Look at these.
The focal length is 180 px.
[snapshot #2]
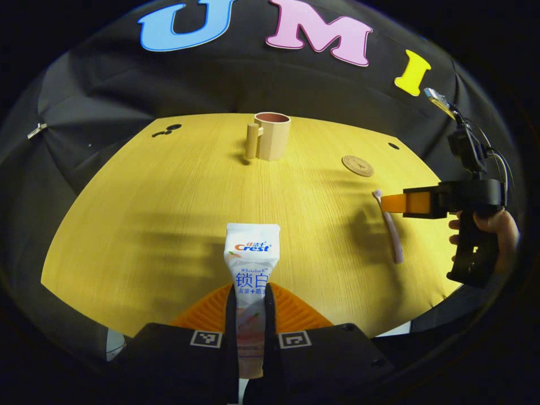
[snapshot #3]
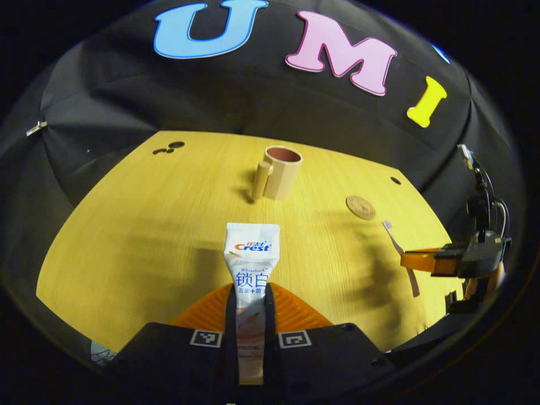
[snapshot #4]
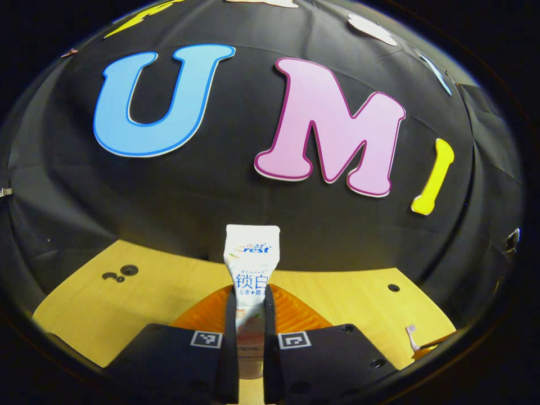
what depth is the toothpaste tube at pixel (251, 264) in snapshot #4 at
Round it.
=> Roughly 13 centimeters.
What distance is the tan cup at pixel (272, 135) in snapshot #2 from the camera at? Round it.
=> Roughly 33 centimeters.
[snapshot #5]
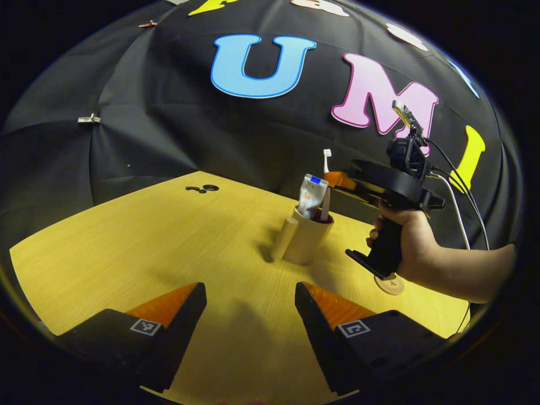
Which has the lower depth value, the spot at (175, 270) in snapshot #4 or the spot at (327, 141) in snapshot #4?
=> The spot at (327, 141) in snapshot #4.
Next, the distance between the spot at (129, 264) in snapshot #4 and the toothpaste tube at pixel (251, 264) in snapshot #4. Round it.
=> Roughly 43 centimeters.
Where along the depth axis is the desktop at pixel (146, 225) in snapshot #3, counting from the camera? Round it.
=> Roughly 26 centimeters.
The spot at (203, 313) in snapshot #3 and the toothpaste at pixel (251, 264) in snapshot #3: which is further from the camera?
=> The toothpaste at pixel (251, 264) in snapshot #3.
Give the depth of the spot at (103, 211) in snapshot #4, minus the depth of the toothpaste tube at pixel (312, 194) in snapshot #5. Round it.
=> 6 centimeters.
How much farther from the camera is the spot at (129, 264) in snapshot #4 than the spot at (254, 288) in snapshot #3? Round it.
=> 22 centimeters.
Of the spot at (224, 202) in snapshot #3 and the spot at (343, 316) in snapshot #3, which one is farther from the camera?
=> The spot at (224, 202) in snapshot #3.
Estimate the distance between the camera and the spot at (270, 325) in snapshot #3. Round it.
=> Roughly 8 centimeters.
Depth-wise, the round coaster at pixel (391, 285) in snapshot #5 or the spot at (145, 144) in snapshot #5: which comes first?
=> The round coaster at pixel (391, 285) in snapshot #5.
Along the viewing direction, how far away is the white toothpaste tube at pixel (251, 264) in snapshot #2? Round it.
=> Roughly 13 centimeters.
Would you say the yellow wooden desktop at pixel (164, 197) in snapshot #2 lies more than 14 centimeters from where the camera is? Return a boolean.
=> True
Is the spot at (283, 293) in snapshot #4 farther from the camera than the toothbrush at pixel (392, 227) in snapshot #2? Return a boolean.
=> False
